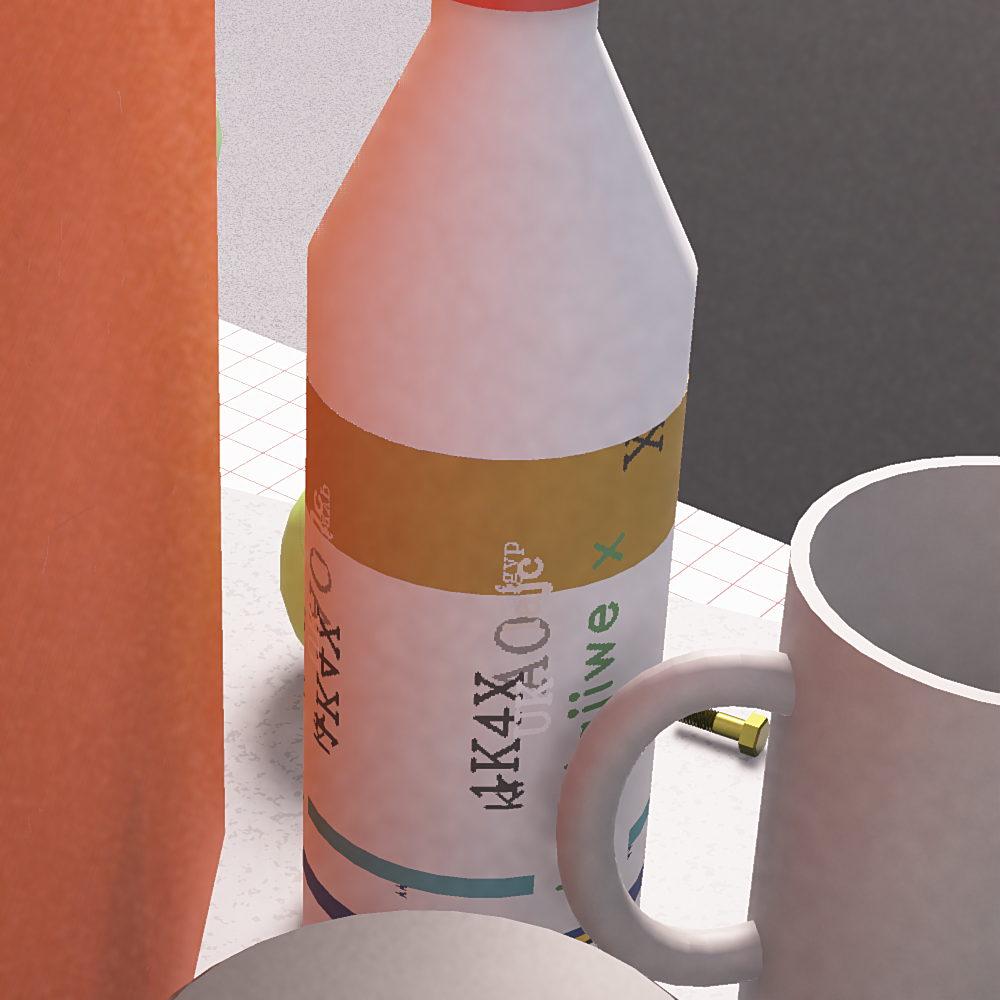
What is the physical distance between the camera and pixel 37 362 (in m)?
0.297

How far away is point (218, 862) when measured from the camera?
0.507 m

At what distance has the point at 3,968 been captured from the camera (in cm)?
29.8

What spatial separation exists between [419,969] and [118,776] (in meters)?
0.074

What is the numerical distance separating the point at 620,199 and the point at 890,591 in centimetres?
10.0

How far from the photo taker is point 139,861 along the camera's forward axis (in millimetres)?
401

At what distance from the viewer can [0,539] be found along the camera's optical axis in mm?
282

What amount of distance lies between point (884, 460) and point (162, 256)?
58.6cm

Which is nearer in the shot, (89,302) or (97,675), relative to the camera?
(89,302)

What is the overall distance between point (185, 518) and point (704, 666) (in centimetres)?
8.9

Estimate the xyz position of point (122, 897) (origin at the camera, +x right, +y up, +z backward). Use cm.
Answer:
(-5.6, -5.9, -38.6)

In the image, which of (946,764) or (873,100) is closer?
(946,764)

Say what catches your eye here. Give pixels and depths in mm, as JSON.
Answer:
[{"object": "bolt", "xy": [734, 728], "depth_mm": 545}]

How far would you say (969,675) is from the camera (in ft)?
1.561

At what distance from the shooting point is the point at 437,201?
1.308ft

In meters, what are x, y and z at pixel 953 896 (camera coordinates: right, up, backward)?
(0.071, -0.062, -0.409)

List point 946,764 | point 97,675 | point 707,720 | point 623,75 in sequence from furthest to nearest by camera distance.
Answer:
1. point 623,75
2. point 707,720
3. point 946,764
4. point 97,675

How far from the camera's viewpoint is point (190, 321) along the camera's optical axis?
422mm
